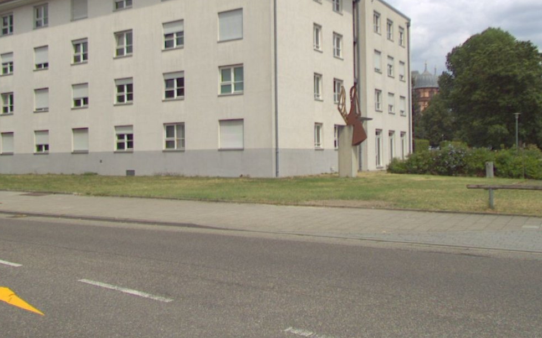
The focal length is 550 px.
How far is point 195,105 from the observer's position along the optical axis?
1127 inches

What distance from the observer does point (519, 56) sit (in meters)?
78.8

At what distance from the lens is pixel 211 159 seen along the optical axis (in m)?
28.1

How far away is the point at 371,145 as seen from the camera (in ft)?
126

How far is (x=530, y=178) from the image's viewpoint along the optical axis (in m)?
29.8

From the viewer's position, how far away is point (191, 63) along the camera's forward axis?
28.7 meters

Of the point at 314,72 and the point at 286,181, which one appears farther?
the point at 314,72

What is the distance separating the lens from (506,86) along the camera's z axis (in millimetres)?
75994

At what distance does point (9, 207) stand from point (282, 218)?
9.58 meters

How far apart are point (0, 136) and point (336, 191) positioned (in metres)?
28.0

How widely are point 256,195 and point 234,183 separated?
6122 mm

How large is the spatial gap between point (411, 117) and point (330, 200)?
1272 inches

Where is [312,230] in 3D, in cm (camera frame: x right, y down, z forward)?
(83, 121, 1150)

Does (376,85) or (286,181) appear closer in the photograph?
(286,181)

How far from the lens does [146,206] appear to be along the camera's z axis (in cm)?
1676

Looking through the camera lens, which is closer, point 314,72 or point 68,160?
point 314,72

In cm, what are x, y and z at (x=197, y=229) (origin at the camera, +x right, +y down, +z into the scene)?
(-163, 130, 1206)

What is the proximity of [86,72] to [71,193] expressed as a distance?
13.6m

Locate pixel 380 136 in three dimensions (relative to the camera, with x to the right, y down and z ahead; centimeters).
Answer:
(778, -225, 4038)

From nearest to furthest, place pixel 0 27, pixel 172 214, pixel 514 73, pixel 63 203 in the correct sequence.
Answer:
1. pixel 172 214
2. pixel 63 203
3. pixel 0 27
4. pixel 514 73

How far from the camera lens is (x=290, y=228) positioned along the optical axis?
11800mm

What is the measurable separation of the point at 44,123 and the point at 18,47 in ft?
19.2

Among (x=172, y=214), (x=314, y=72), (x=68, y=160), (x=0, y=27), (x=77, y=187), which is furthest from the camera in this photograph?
(x=0, y=27)
